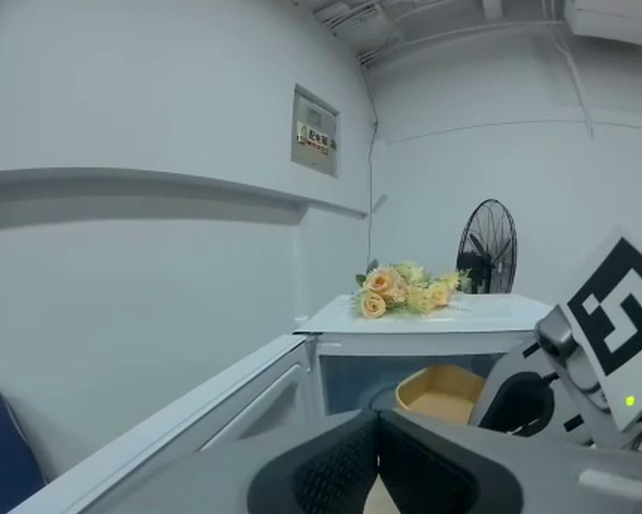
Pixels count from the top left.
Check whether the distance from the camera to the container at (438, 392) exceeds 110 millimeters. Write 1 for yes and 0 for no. 1
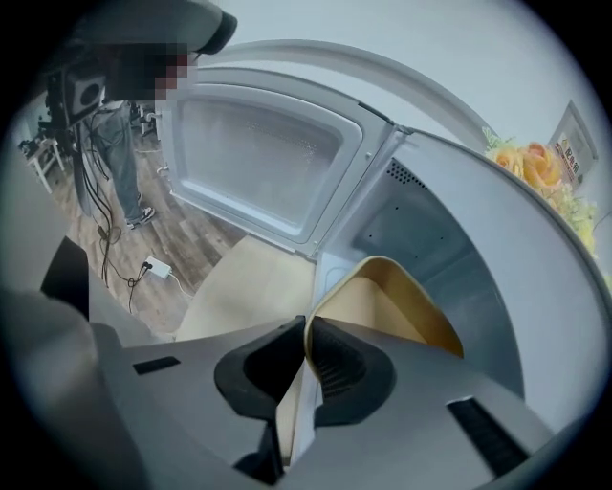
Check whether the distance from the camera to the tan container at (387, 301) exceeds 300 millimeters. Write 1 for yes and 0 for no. 0
